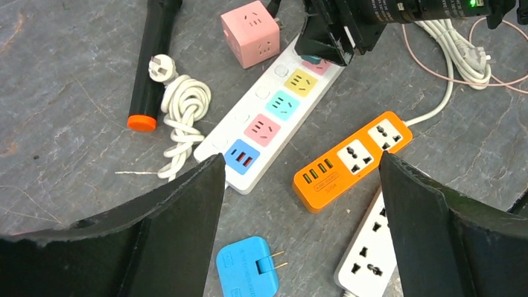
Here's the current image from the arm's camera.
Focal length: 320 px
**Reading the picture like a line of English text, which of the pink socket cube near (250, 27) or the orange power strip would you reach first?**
the pink socket cube

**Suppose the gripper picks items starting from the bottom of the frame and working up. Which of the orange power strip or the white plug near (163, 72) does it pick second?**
the white plug

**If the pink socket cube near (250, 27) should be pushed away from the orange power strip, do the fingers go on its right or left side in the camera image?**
right

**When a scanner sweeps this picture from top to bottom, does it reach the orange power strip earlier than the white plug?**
no

